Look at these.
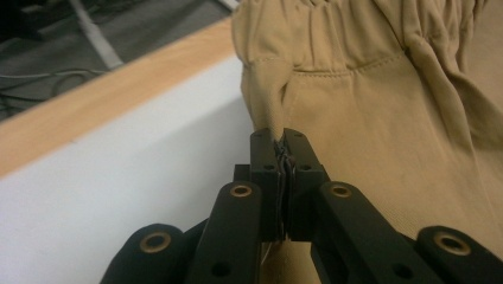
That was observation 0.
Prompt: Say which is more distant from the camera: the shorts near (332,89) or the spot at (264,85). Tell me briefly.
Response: The more distant is the shorts near (332,89).

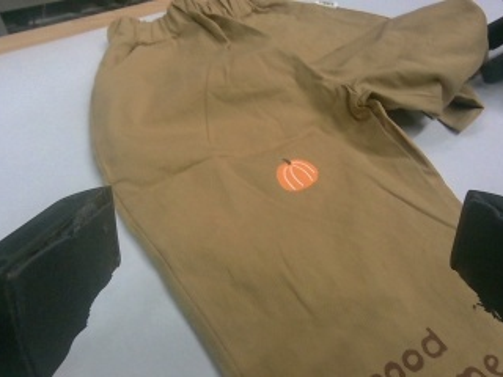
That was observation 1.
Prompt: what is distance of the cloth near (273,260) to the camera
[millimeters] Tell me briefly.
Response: Its depth is about 178 millimetres.

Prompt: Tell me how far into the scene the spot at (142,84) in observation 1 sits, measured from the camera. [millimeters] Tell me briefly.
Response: Its depth is about 281 millimetres.

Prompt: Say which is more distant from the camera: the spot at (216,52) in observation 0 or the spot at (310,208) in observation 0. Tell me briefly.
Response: The more distant is the spot at (216,52) in observation 0.

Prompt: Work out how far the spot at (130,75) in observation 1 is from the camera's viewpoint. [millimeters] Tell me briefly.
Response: It's 288 millimetres away.

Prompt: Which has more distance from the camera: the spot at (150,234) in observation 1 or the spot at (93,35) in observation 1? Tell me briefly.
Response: The spot at (93,35) in observation 1, it's more distant.

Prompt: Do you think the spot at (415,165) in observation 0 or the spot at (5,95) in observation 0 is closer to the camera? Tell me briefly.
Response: The spot at (415,165) in observation 0, I think.

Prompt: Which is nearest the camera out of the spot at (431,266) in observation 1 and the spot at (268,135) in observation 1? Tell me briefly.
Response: Closer: the spot at (431,266) in observation 1

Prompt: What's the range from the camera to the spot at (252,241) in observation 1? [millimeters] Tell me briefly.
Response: That's 185 millimetres.

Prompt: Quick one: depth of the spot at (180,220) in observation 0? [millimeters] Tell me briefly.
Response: About 193 millimetres from the camera.

